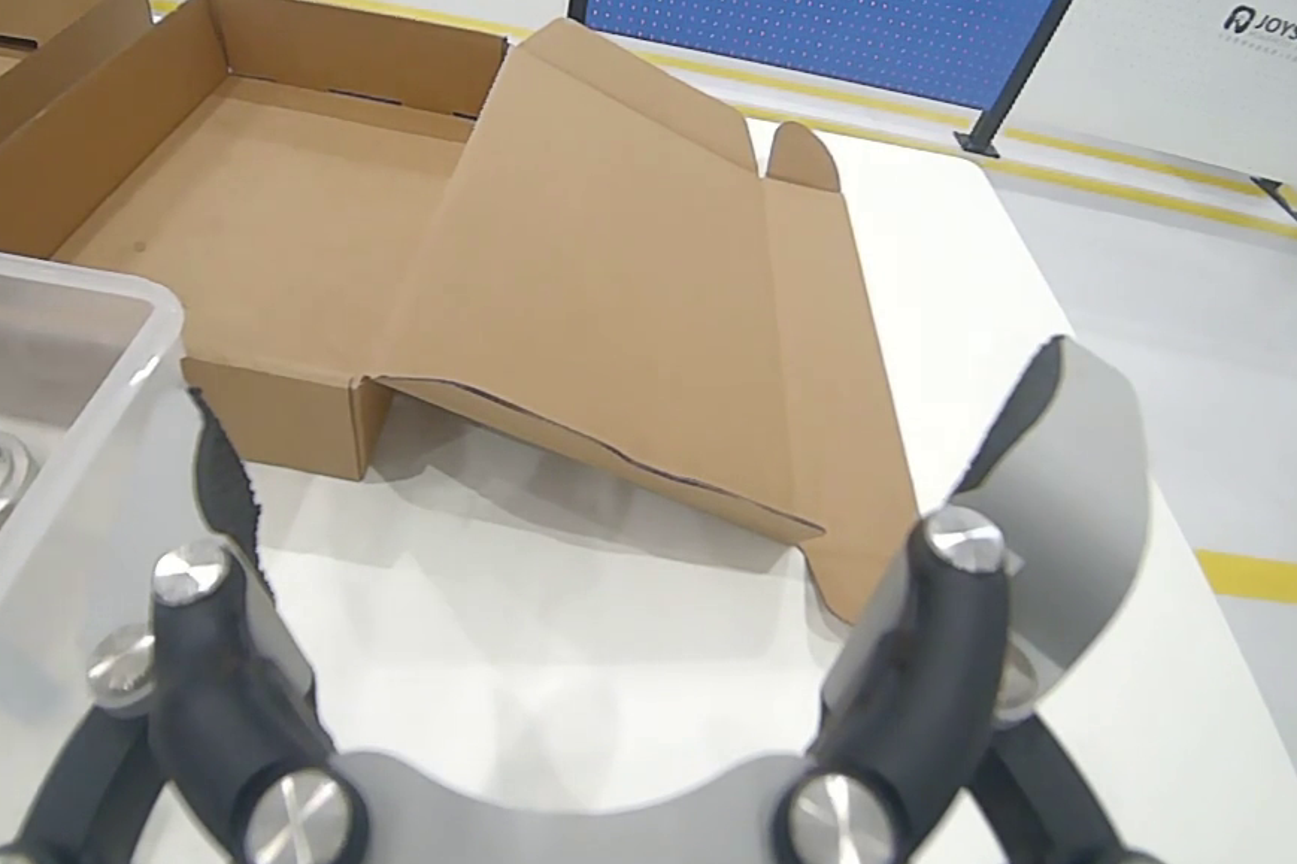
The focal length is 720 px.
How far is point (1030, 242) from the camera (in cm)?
200.6
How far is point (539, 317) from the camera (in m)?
0.326
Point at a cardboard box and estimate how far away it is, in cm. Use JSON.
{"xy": [582, 272], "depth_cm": 36.0}
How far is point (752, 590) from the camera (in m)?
0.308
